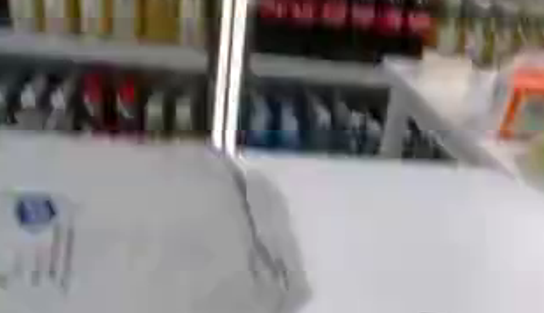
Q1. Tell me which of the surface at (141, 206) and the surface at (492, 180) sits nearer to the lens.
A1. The surface at (141, 206)

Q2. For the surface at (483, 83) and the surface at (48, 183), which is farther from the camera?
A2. The surface at (483, 83)

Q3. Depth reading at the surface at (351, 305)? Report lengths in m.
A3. 0.35 m

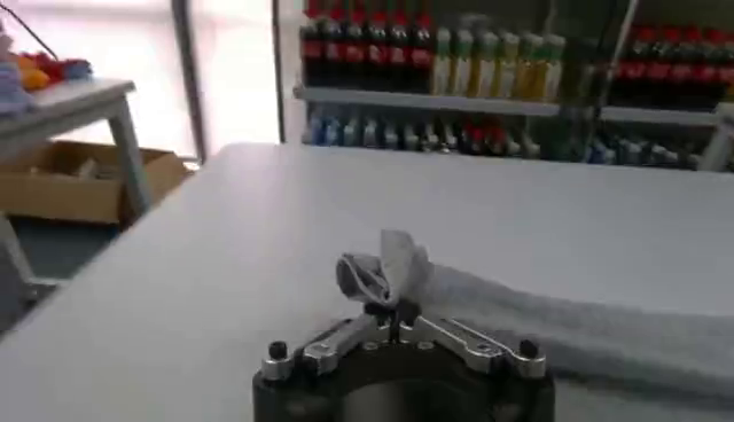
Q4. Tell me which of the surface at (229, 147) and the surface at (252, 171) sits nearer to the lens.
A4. The surface at (252, 171)

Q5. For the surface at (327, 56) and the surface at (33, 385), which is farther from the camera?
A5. The surface at (327, 56)

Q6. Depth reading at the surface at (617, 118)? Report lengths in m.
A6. 1.24 m

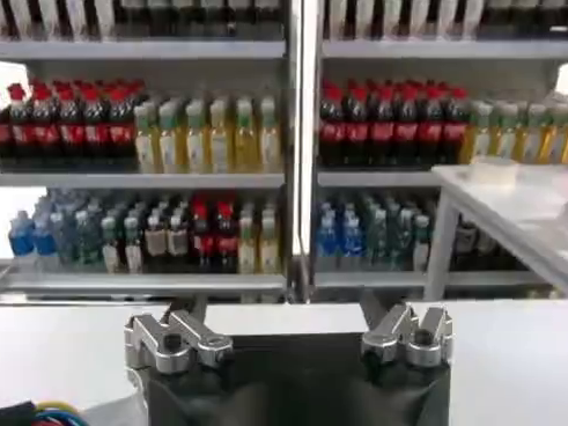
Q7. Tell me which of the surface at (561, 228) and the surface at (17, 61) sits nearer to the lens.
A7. The surface at (561, 228)

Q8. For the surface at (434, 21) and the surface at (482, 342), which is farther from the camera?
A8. The surface at (434, 21)

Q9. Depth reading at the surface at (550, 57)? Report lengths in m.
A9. 1.10 m

